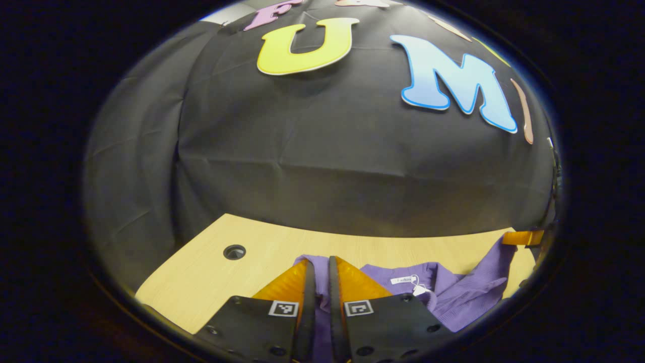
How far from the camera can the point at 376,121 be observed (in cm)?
28.5

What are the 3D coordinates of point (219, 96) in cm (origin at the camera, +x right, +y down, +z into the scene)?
(-31.5, -31.5, 34.6)

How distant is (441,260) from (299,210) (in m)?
0.411

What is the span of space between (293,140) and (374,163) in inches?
7.45

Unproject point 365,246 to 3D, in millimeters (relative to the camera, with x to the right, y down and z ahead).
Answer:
(109, 172, 370)

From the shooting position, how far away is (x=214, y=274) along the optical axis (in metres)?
0.227

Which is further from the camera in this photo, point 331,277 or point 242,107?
point 242,107

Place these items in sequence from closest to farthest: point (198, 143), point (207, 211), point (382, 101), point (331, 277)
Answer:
1. point (331, 277)
2. point (382, 101)
3. point (198, 143)
4. point (207, 211)

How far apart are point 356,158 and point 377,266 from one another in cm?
26.9

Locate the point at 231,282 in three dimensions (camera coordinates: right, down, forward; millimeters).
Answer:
(-175, 209, 221)

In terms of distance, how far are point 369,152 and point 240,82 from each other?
0.408m

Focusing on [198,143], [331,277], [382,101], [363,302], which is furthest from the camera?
[198,143]

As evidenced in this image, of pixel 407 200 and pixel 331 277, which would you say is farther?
pixel 407 200

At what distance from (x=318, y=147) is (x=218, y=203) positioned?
18.20 inches

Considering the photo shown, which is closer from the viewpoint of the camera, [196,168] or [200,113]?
[200,113]

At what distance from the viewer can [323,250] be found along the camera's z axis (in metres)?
0.350

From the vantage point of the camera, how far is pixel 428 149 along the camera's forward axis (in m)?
0.278

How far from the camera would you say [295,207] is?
0.429 meters

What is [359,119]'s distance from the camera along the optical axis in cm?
29.4

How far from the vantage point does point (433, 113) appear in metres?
0.239

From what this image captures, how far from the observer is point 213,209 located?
0.552 metres

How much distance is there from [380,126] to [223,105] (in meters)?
0.435

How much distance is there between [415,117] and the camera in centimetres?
25.7
